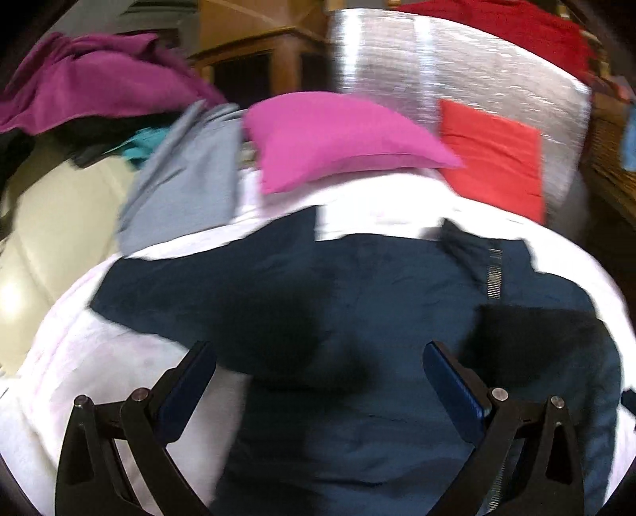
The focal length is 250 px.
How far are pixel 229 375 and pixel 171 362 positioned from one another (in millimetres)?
68

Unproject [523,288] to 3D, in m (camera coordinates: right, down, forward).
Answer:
(0.280, 0.022, 0.242)

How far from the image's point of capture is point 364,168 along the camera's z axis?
41.4cm

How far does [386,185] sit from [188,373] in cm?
45.1

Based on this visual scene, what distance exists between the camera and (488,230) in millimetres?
389

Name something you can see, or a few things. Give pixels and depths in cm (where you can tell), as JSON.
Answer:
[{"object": "white bed sheet", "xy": [99, 364]}, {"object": "pink pillow", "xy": [337, 139], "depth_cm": 34.7}, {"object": "cream seat", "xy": [51, 222]}, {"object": "navy padded jacket", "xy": [378, 301], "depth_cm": 23.7}, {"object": "red cushion", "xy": [493, 158], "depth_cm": 53.2}, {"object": "grey garment", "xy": [183, 186], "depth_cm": 40.9}]

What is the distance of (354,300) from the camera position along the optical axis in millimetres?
232

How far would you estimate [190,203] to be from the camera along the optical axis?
16.12 inches

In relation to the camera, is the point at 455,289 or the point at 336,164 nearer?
the point at 455,289

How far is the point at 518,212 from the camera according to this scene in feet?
1.667

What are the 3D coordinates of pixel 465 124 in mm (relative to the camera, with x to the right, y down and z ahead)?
(476, -473, 565)

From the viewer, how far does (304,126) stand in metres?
0.346

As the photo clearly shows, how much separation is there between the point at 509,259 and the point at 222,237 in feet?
1.439

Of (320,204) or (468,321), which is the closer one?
(468,321)

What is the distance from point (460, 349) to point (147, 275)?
37.9 cm

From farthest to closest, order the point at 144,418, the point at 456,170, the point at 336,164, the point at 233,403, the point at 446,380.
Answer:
the point at 456,170, the point at 336,164, the point at 233,403, the point at 446,380, the point at 144,418

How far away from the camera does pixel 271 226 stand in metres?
0.245

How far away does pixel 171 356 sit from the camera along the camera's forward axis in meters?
0.209
